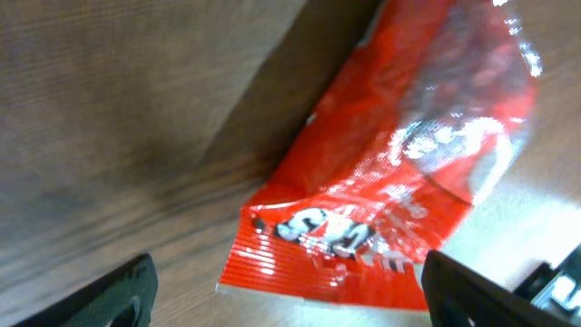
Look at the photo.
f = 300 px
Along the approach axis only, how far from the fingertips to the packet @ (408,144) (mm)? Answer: 35 mm
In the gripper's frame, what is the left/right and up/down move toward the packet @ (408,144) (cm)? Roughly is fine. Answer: 5 cm right, 3 cm up
